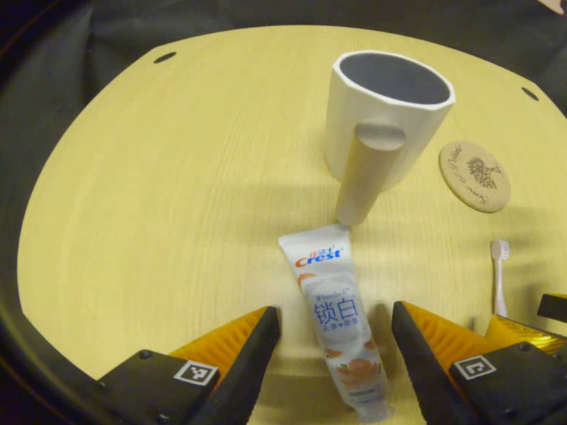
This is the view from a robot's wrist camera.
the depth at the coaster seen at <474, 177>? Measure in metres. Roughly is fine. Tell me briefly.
The z-distance from the camera to the coaster seen at <474, 177> is 0.17 metres.
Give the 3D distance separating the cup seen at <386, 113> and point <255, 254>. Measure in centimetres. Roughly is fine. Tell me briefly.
The estimated distance from point <255, 254> to the cup seen at <386, 113> is 14 centimetres.
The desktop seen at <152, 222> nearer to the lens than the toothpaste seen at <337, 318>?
no
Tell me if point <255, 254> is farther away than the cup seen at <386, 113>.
yes
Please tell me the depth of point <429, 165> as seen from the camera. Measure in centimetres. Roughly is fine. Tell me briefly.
The range from the camera to point <429, 165> is 19 centimetres.
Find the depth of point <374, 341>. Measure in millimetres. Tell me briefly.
Point <374, 341> appears at a camera distance of 133 millimetres.
